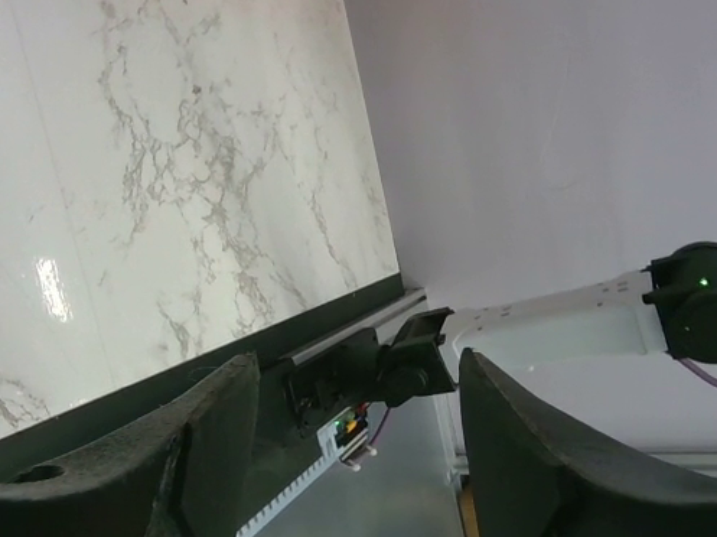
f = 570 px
depth of point (117, 87) = 44.2 centimetres
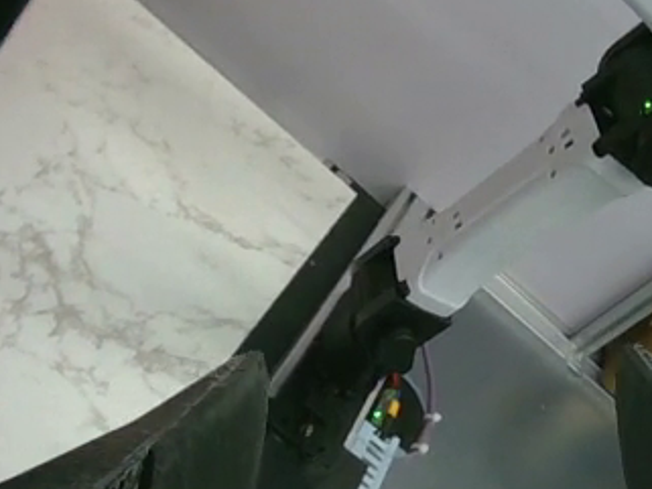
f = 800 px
depth of point (547, 1) = 77.2 centimetres
